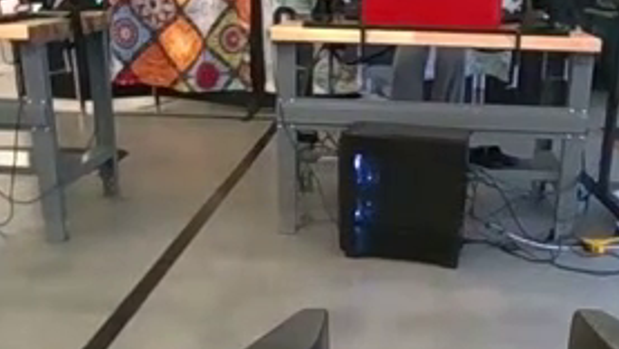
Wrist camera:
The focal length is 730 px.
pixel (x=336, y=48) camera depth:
2.87 m
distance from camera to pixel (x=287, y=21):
2.91 m
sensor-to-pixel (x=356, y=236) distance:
2.84 m
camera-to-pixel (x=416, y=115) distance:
2.83 m
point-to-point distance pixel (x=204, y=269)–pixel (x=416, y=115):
1.01 m
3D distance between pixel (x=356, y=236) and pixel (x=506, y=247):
0.65 m
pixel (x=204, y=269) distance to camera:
2.78 m
